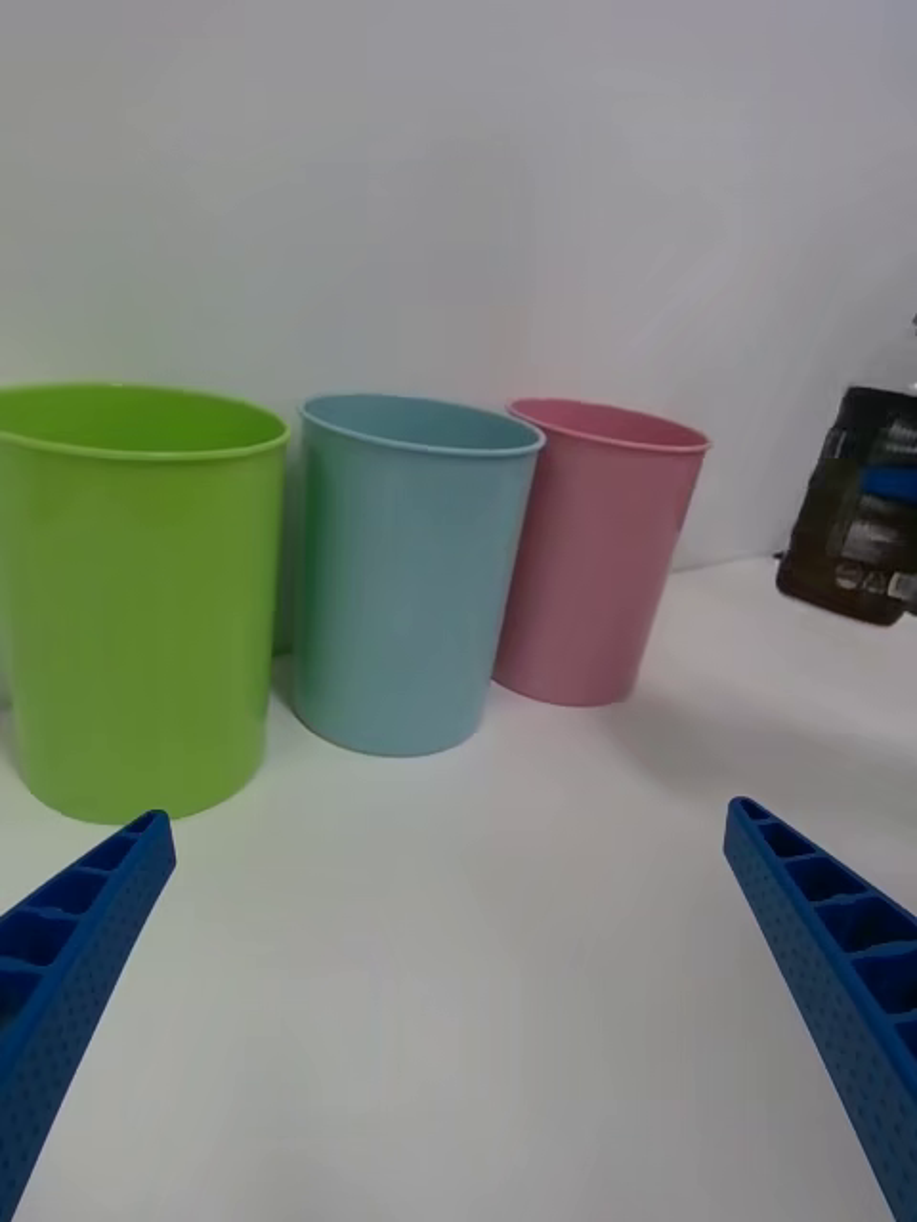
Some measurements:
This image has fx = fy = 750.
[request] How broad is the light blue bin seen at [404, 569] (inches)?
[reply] 5.6 inches.
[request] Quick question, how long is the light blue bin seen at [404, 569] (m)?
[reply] 0.269 meters.
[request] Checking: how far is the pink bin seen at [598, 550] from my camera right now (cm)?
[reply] 56.3 centimeters.
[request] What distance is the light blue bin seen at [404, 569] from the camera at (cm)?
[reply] 45.3 centimeters.
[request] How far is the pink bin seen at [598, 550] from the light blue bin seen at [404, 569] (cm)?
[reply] 17.8 centimeters.
